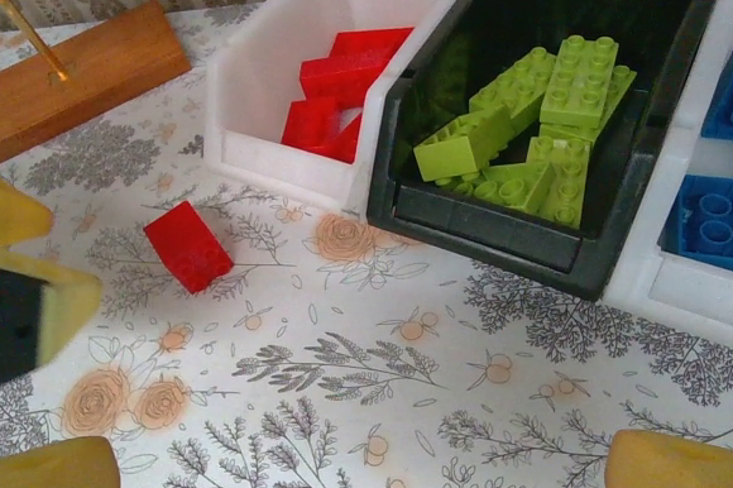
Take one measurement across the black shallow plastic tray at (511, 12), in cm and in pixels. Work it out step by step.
Real size ≈ 12.2 cm
Edge pixels: (420, 49), (662, 139)
Size in the image = √((662 − 420)² + (139 − 49)²) = 258 px
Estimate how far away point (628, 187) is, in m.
0.195
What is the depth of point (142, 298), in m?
0.306
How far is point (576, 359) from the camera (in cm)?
23.0
